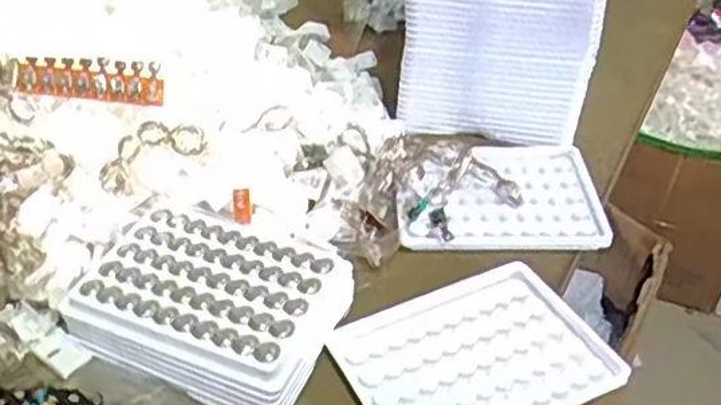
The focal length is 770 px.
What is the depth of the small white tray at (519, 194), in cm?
51.4
